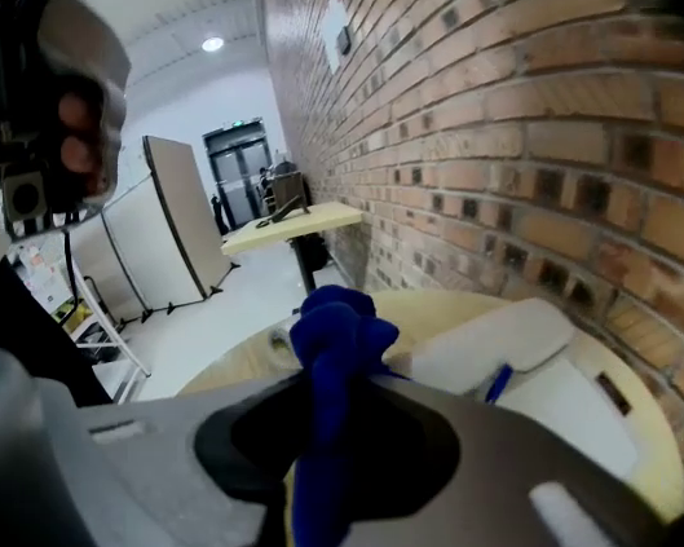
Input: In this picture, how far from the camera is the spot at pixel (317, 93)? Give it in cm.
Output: ~98.9 centimetres
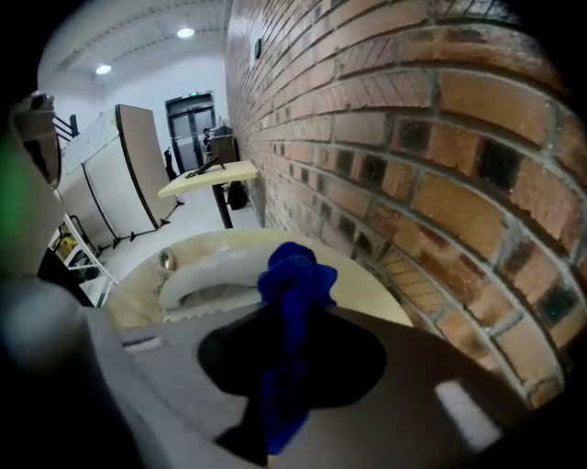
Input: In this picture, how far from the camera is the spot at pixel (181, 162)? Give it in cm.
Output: ~408.7 centimetres
